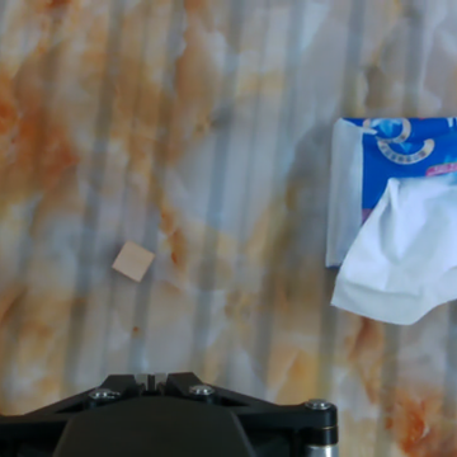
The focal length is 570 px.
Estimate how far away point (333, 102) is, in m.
0.382
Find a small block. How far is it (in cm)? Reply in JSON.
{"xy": [132, 262], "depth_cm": 35.4}
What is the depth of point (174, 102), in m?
0.383
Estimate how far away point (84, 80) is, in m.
0.385
